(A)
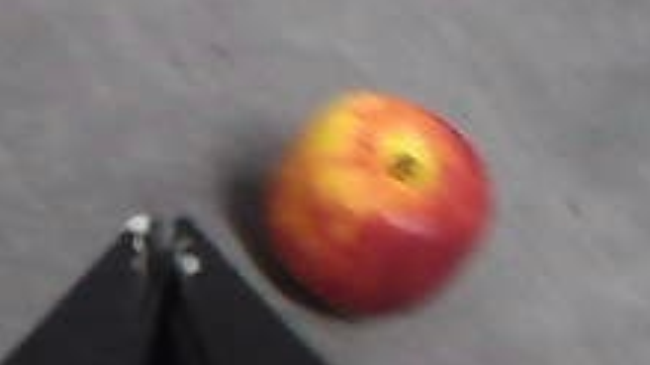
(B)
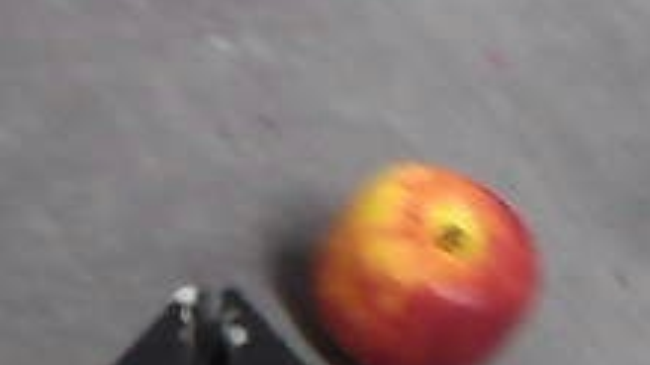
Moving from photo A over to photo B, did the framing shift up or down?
up
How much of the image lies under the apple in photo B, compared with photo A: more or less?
less
